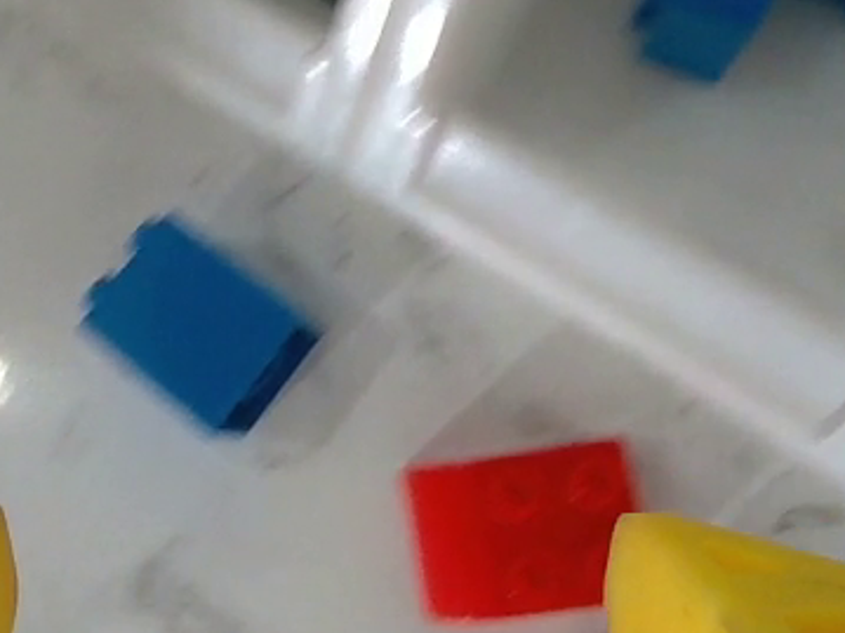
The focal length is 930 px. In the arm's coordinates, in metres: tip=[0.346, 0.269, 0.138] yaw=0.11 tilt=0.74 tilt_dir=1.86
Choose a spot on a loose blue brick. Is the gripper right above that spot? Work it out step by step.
Loose blue brick: at (196, 323)
Where the gripper would land: (401, 519)
Error right in the image: about -0.040 m
Error up in the image: about 0.041 m
Image right, in the arm's axes = (cos(yaw), sin(yaw)) = (cos(0.11), sin(0.11)) = (0.994, 0.110)
Image up, in the arm's axes = (-sin(yaw), cos(yaw)) = (-0.110, 0.994)
Move = error right * image right + error up * image up = -0.040 * (0.994, 0.110) + 0.041 * (-0.110, 0.994) = (-0.044, 0.036) m
New position = tip + move = (0.346, 0.269) + (-0.044, 0.036) = (0.302, 0.305) m
Distance to move = sqrt((-0.044)^2 + 0.036^2) = 0.057 m
Lined up (within 0.02 m)? 0.057 >= 0.02, so no
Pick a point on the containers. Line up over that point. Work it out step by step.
Containers: at (401, 29)
Where the gripper would land: (401, 519)
Error right in the image: about 0.007 m
Error up in the image: about 0.089 m
Image right, in the arm's axes = (cos(yaw), sin(yaw)) = (cos(0.11), sin(0.11)) = (0.994, 0.110)
Image up, in the arm's axes = (-sin(yaw), cos(yaw)) = (-0.110, 0.994)
Move = error right * image right + error up * image up = 0.007 * (0.994, 0.110) + 0.089 * (-0.110, 0.994) = (-0.003, 0.089) m
New position = tip + move = (0.346, 0.269) + (-0.003, 0.089) = (0.343, 0.358) m
Distance to move = sqrt((-0.003)^2 + 0.089^2) = 0.089 m
Lined up already (within 0.02 m)? 0.089 >= 0.02, so no
